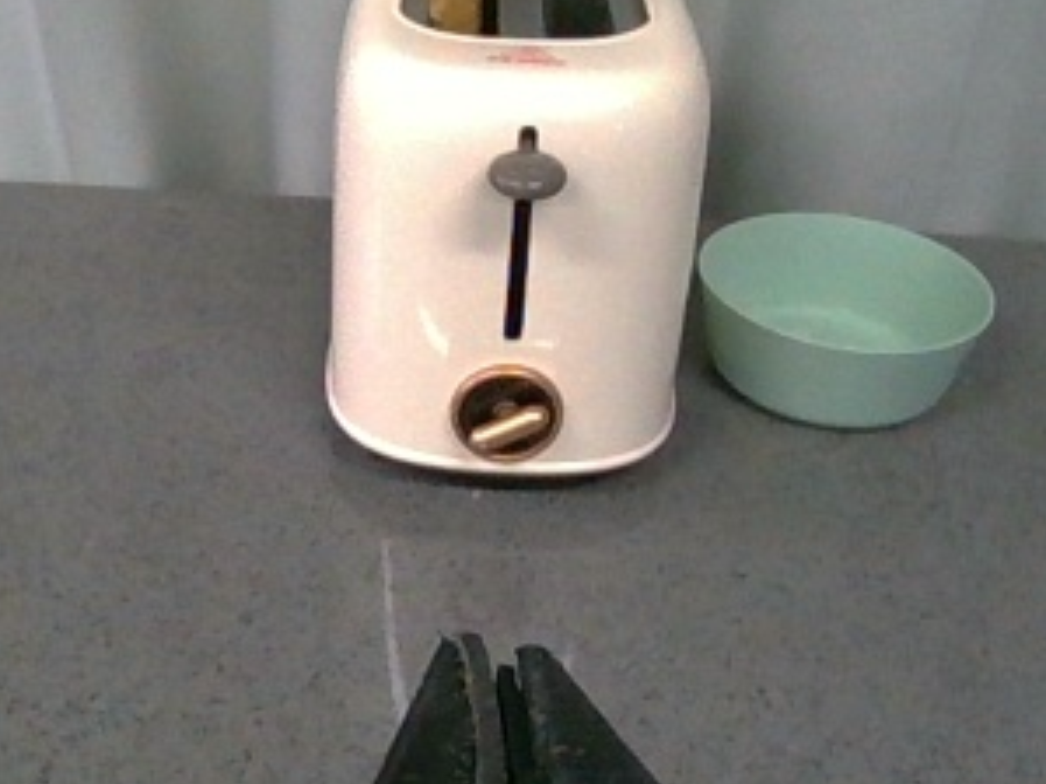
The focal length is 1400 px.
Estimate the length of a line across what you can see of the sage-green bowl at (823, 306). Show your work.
Real size ≈ 11.4 cm
Opposite edges: (708, 320), (988, 320)
Size in pixels = 988 - 708 = 280 px
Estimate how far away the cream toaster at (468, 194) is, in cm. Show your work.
Real size ≈ 12.3 cm
Opposite edges: (333, 189), (697, 203)
Size in pixels = √((697 - 333)² + (203 - 189)²) = 364 px
Depth = focal length × real size / size in pixels = 1400 × 12.3 / 364 = 47.3 cm
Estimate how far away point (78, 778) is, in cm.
40.8
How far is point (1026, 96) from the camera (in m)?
0.689
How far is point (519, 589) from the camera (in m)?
0.483
